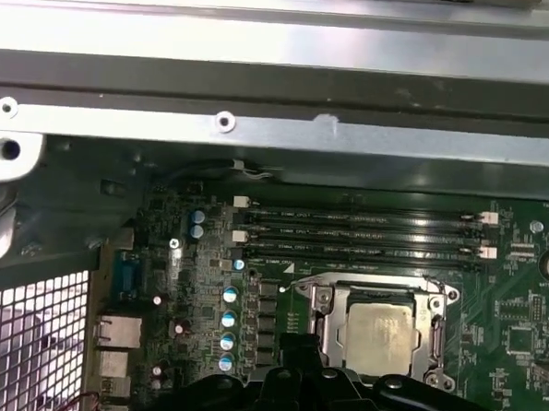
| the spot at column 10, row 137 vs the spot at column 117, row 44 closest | the spot at column 10, row 137 |
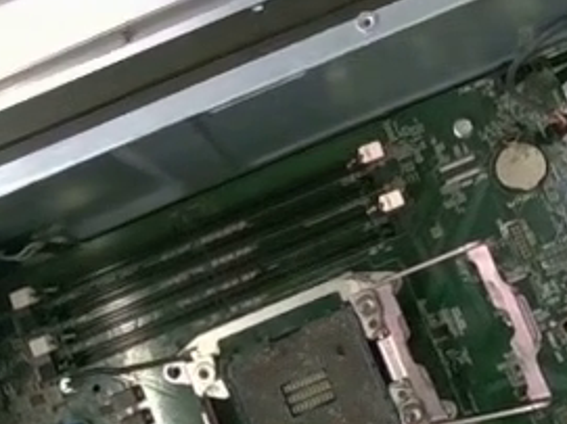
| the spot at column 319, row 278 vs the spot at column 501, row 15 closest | the spot at column 501, row 15 |
